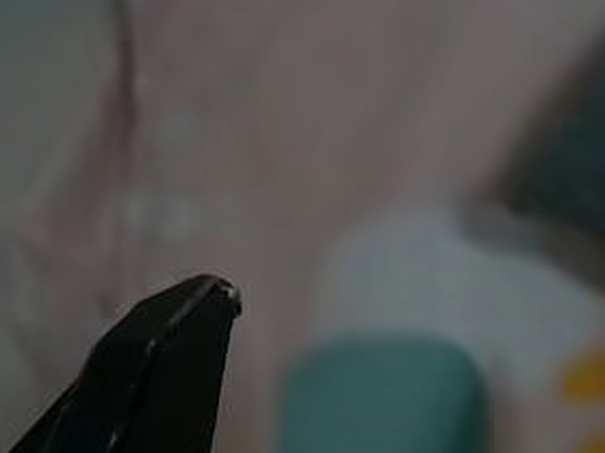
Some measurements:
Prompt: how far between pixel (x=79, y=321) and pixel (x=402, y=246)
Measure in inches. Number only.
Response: 5.2

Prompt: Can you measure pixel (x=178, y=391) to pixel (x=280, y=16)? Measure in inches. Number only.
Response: 7.2

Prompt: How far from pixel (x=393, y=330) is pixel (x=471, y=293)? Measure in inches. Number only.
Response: 0.8

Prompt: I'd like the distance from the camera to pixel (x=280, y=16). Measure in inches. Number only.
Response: 10.3

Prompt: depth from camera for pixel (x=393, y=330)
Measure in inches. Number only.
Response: 8.4

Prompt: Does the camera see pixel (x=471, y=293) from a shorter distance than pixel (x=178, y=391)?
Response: no

